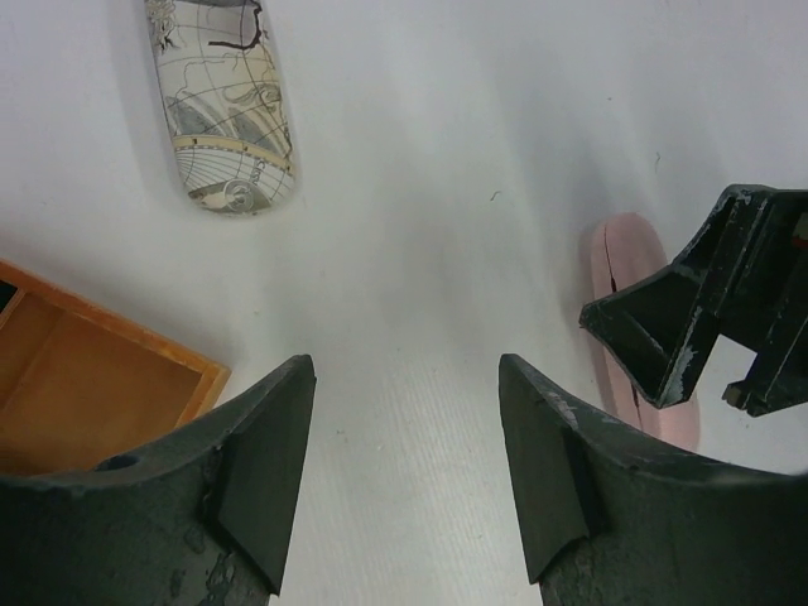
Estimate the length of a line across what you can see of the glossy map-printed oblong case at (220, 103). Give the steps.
True size ~ 6.2 cm
Edge pixels: (164, 114), (283, 91)
Apparent size = sqrt((283 - 164)**2 + (114 - 91)**2) = 121 px
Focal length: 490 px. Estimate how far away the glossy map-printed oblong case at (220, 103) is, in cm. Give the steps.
Depth = focal length * true size / apparent size = 490 * 6.2 / 121 = 25.1 cm
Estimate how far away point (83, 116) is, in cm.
26.7
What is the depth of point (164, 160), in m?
0.27
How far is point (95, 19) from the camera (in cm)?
27.6
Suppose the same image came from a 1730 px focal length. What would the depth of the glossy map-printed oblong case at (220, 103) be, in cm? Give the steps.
Depth = focal length * true size / apparent size = 1730 * 6.2 / 121 = 88.6 cm
